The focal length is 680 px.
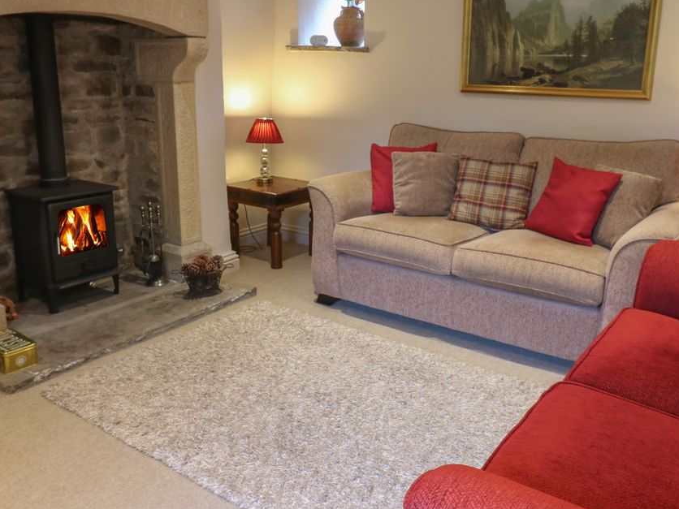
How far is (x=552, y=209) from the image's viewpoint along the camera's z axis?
11.4 ft

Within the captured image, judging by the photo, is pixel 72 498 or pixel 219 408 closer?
pixel 72 498

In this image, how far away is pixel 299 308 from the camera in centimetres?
394

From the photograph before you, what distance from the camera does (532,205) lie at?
3762mm

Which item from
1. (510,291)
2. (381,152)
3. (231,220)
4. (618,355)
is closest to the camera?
(618,355)

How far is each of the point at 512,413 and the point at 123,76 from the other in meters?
3.07

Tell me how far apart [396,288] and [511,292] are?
0.65m

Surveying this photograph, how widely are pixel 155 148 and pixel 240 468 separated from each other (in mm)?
2377

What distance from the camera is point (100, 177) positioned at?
424 centimetres

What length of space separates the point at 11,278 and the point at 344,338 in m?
1.92

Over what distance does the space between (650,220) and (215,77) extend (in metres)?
2.64

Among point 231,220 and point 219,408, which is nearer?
point 219,408

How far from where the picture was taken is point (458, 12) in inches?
163

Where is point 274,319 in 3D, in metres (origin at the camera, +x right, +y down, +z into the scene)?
(-0.36, 0.35, 3.73)

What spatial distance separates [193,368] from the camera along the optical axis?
10.3 ft

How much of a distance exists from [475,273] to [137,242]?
219cm

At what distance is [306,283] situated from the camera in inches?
172

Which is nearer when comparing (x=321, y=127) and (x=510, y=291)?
(x=510, y=291)

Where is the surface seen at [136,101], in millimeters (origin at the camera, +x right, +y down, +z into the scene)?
(-1261, -952, 4192)

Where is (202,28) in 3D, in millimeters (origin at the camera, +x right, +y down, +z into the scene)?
(-791, -1311, 3890)

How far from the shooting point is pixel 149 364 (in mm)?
3184

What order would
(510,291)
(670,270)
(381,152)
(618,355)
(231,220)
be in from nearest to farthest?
(618,355) → (670,270) → (510,291) → (381,152) → (231,220)

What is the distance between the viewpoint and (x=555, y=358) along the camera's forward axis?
10.9ft
